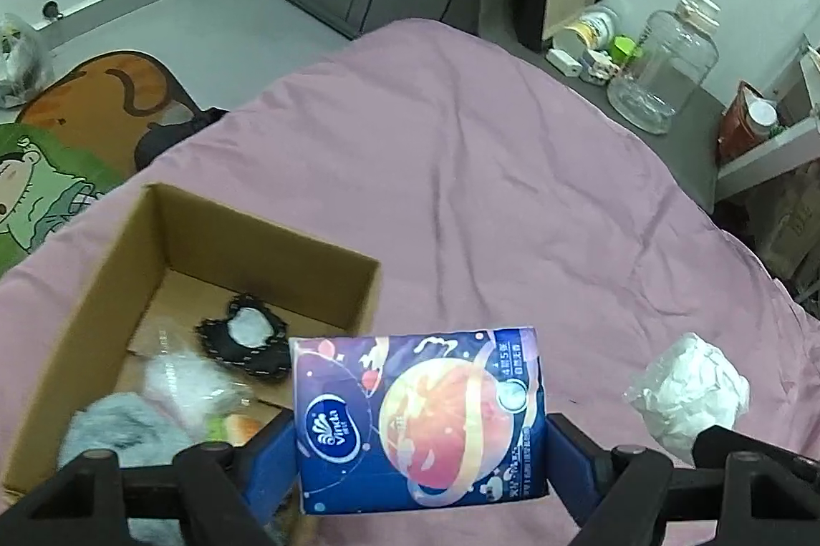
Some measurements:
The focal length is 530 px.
The distance from the camera to the blue tissue pack at 420,420 is 5.4 in.
The distance from the camera to the pink bedsheet at 466,191 is 18.9 in.
The distance from the camera to the grey fluffy cloth at 115,434 is 9.5 in.
The distance from the camera to the black-and-white pouch at 248,338 is 12.8 in.
The distance from the camera to the open cardboard box at 330,259 is 12.0 in.
Tip to tip, the blue tissue pack at 420,420 measures about 2.7 in.
The breadth of the blue tissue pack at 420,420 is about 1.9 in.
